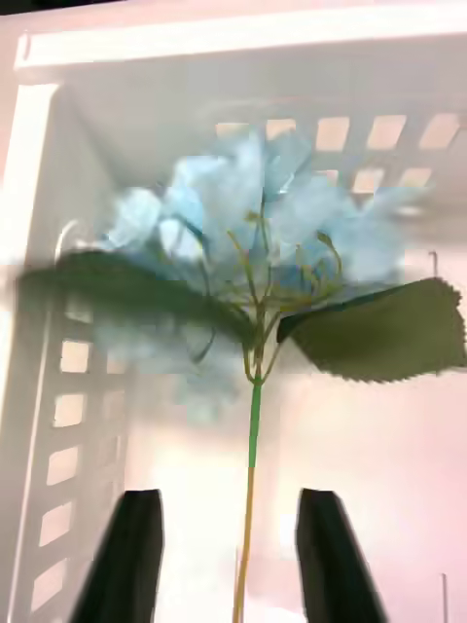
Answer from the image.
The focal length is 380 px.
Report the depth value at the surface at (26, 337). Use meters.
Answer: 0.15
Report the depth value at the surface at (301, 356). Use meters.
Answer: 0.24
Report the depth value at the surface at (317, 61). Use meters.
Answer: 0.15
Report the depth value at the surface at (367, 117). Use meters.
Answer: 0.18
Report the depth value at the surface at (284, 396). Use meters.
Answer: 0.24
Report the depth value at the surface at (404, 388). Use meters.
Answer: 0.23
